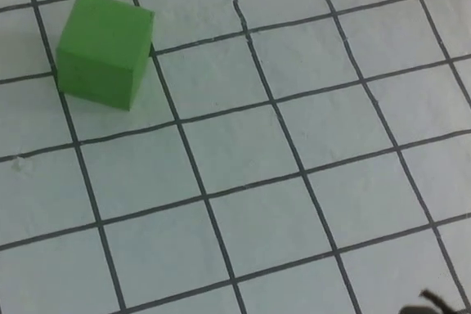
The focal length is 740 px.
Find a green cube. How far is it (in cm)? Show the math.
Location: (105, 50)
Edge pixels: (90, 100), (118, 0)
Size in pixels = √((118 - 90)² + (100 - 0)²) = 104 px
Physical size ≈ 4.9 cm
Distance = focal length · physical size / size in pixels = 740 · 4.9 / 104 = 34.9 cm
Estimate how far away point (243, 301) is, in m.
0.337
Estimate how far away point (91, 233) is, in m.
0.338
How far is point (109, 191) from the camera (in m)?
0.345
